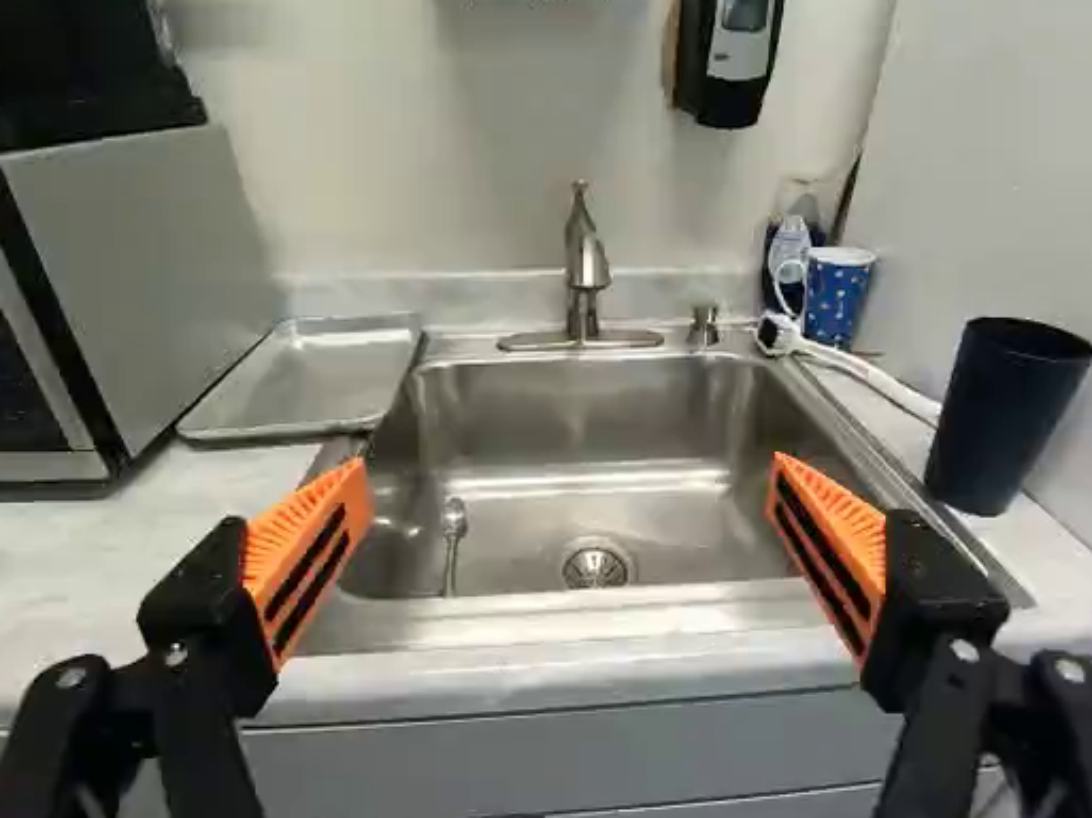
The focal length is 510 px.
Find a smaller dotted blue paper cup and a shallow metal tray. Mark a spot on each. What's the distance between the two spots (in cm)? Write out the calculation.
Smaller dotted blue paper cup: pixel (839, 269), depth ≈ 70.5 cm
Shallow metal tray: pixel (324, 375), depth ≈ 71.7 cm
Offset in the image plane ≈ 73.6 cm
Depth offset = 71.7 - 70.5 = 1.2 cm
Distance = √(offset in the image plane² + depth offset²) = √(73.6² + 1.2²) = 73.6 cm
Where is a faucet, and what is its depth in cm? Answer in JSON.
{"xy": [584, 331], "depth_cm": 78.2}
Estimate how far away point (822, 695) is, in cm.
38.0
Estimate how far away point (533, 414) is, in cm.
79.3
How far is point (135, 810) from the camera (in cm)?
33.7
